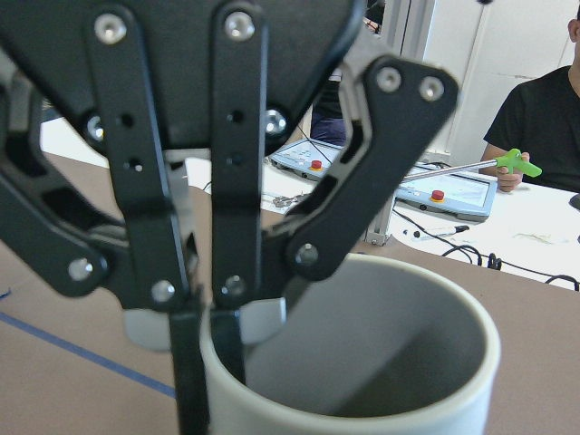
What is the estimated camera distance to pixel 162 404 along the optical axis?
1.384 feet

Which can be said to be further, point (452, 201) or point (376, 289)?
point (452, 201)

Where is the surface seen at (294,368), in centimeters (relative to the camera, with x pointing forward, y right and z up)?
(15.5, 0.1, -5.7)

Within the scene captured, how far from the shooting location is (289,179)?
114.2 cm

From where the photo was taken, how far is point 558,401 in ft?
1.51

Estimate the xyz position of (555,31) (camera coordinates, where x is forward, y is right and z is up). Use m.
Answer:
(2.053, 1.304, 0.911)

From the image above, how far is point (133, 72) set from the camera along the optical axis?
85 mm

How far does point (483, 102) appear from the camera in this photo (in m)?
2.30

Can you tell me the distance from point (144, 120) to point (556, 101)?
1559 millimetres

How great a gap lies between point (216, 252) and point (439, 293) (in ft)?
0.25

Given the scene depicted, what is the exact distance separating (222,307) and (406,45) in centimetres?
52.9

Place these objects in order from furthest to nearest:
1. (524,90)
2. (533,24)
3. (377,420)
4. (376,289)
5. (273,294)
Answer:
(533,24)
(524,90)
(376,289)
(273,294)
(377,420)

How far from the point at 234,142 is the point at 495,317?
1.905 ft

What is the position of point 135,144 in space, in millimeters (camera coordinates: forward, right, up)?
(89, -33, 15)

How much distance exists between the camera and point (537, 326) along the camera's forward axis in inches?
22.04

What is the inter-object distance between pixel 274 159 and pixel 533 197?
729 millimetres

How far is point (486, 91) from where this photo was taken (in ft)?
7.44

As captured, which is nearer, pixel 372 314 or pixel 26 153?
pixel 26 153

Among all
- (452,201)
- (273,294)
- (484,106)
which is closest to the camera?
(273,294)

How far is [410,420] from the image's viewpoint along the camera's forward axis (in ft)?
0.28

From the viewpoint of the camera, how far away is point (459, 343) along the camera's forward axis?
0.419 ft

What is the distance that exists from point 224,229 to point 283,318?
0.03 meters

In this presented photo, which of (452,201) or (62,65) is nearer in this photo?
(62,65)
